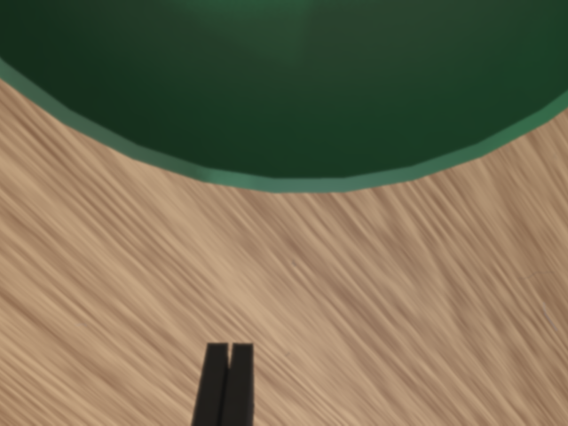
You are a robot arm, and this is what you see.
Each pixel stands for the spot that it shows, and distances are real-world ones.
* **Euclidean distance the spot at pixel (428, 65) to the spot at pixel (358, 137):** 2.4 cm
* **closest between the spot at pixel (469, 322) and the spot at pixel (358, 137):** the spot at pixel (358, 137)
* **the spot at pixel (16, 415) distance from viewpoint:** 19.2 cm
